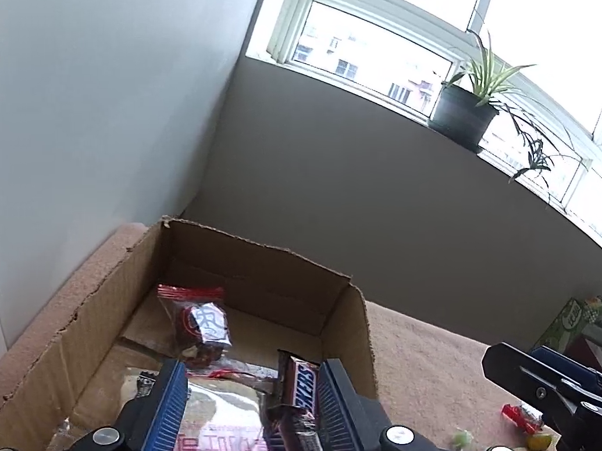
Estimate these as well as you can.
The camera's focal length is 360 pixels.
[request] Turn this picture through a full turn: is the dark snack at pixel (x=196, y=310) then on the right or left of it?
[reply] left
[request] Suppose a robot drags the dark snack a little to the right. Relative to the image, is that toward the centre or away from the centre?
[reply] toward the centre
